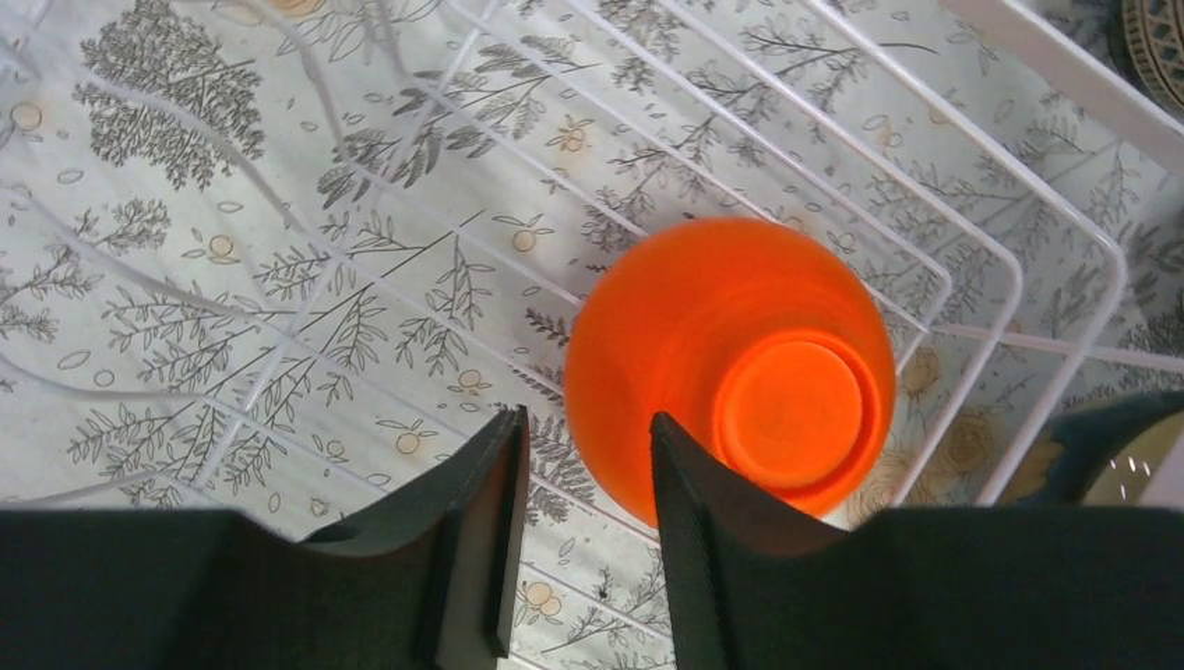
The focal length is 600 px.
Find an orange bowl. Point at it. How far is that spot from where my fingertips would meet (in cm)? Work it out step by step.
Where the fingertips would meet: at (586, 417), depth ~ 14.9 cm
Orange bowl: at (729, 335), depth ~ 15.9 cm
Forward = object depth - fingertip depth = 15.9 - 14.9 = 1.0 cm
Right of the fingertips ~ 3.8 cm
Down from the fingertips ~ -2.0 cm
Distance = sqrt(forward**2 + right**2 + down**2) = sqrt(1.0**2 + 3.8**2 + (-2.0)**2) = 4.4 cm
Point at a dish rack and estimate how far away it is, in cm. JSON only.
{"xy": [327, 224], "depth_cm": 21.6}
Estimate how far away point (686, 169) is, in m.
0.23
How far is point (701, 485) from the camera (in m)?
0.09
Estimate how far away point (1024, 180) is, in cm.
24.0
